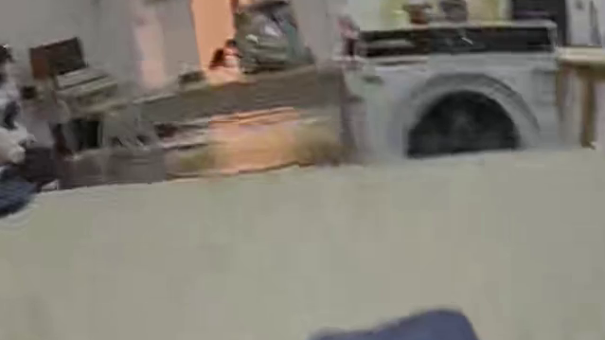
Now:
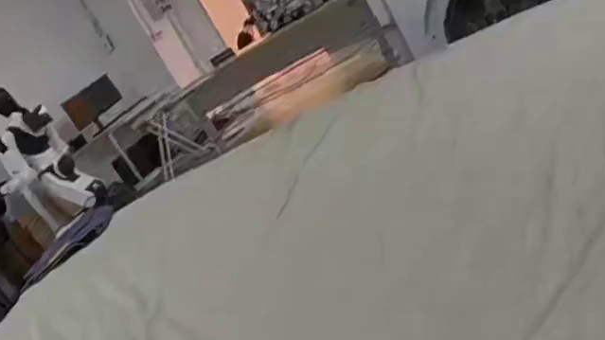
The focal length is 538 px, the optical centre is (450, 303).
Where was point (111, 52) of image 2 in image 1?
[93, 18]
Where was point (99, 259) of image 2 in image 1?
[7, 239]
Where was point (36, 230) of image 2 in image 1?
out of view
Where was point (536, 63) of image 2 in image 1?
[481, 220]
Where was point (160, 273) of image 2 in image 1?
[59, 292]
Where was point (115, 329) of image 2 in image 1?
out of view
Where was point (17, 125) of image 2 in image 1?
out of view
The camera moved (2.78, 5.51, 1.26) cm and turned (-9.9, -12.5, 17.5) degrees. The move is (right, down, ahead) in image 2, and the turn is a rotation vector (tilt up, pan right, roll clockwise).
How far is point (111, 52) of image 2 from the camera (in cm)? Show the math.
Match in image 1: (93, 18)
Lens distortion: too large to triangulate
Depth ≈ 511.0 cm
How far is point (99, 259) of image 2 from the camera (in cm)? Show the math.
Match in image 1: (7, 239)
Lens distortion: too large to triangulate
Depth ≈ 94.2 cm
